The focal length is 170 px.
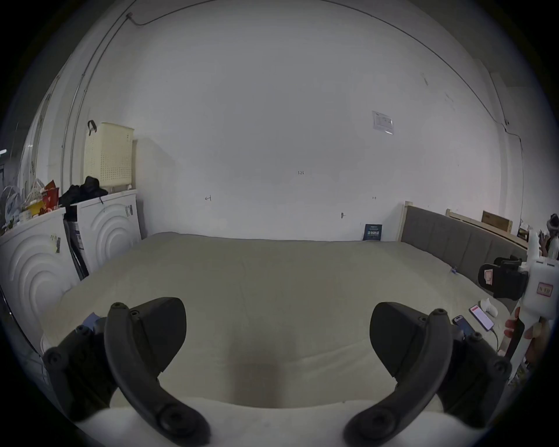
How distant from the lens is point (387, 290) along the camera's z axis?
0.560 metres

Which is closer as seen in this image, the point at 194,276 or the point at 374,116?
the point at 194,276

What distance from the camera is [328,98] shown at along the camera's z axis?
37.04 inches

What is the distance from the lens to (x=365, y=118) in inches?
38.99

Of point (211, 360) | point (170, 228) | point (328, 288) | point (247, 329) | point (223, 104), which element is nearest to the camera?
point (211, 360)

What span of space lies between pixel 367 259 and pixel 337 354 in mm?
662

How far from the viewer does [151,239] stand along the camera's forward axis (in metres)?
0.916

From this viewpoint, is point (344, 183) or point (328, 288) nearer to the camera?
point (328, 288)

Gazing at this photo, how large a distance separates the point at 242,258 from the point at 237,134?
0.802 meters

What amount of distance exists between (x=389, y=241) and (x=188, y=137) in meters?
1.732

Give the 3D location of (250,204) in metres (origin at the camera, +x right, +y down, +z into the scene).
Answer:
(-0.203, -0.136, 1.119)

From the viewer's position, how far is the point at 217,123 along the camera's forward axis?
95.2 cm

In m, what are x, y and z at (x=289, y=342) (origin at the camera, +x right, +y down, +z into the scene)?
(0.024, 0.311, 0.362)

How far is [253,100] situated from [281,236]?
3.269ft

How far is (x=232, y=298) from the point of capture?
0.519 metres

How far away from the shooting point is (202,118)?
0.929 meters

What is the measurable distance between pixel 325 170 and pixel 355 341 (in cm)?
102.6

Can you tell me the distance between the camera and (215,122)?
94.8 centimetres

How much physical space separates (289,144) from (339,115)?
44.9 cm

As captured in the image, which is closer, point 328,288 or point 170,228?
point 328,288

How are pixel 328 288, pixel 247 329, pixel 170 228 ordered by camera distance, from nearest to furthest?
1. pixel 247 329
2. pixel 328 288
3. pixel 170 228

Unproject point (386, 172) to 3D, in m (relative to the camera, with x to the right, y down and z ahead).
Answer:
(0.859, -0.417, 1.111)

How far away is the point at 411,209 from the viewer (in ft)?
3.485
